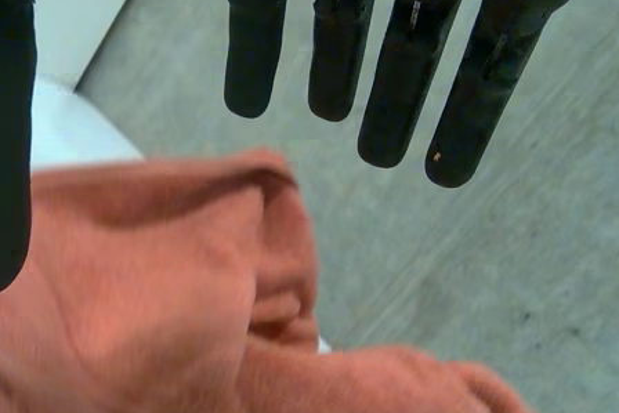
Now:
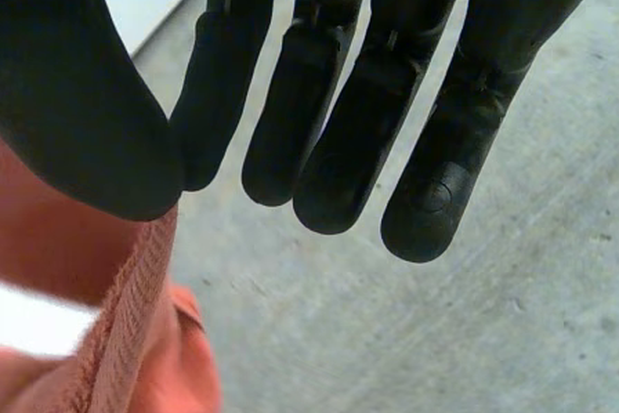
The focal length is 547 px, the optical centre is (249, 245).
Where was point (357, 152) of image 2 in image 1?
moved
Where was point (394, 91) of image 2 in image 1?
moved
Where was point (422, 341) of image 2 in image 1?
[507, 189]
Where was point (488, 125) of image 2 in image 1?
on the gripper
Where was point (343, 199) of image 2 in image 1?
moved
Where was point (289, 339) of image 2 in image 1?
[364, 210]
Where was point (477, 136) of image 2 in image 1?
on the gripper
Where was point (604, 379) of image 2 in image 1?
out of view
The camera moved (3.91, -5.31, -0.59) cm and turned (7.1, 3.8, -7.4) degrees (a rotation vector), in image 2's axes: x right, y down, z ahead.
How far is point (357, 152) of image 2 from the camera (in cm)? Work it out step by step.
In image 1: it moved, so can't triangulate
Depth ≈ 12.7 cm
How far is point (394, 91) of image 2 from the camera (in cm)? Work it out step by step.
In image 1: it moved, so can't triangulate
Depth ≈ 13.0 cm
